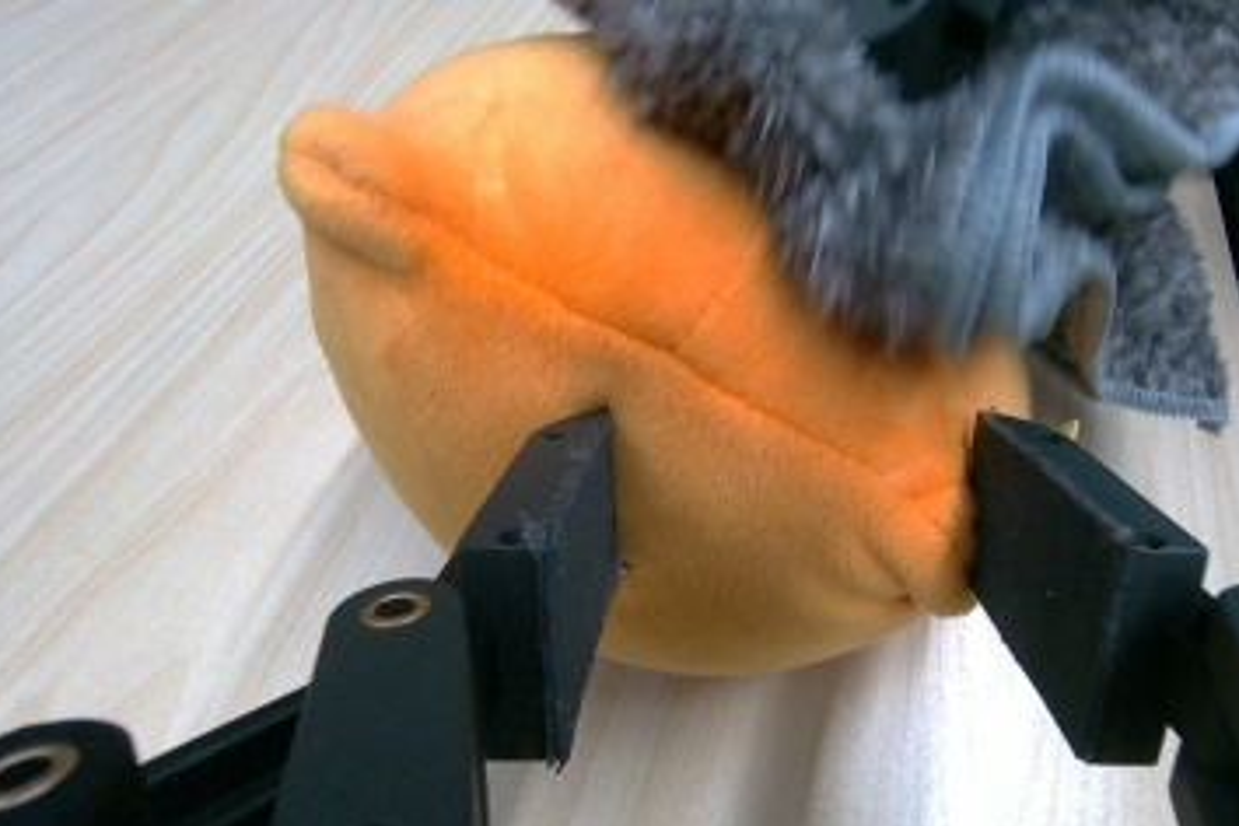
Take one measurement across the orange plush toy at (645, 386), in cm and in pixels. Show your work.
Real size ≈ 10.0 cm
Opposite edges: (288, 130), (960, 611)
Size in the image = √((960 − 288)² + (611 − 130)²) = 826 px
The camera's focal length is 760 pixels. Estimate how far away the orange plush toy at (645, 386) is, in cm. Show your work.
Depth = focal length × real size / size in the image = 760 × 10.0 / 826 = 9.2 cm
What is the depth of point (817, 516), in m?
0.090
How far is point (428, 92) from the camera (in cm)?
9.2
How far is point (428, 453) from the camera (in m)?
0.099
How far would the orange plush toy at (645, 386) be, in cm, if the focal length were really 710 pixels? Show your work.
Depth = focal length × real size / size in the image = 710 × 10.0 / 826 = 8.6 cm
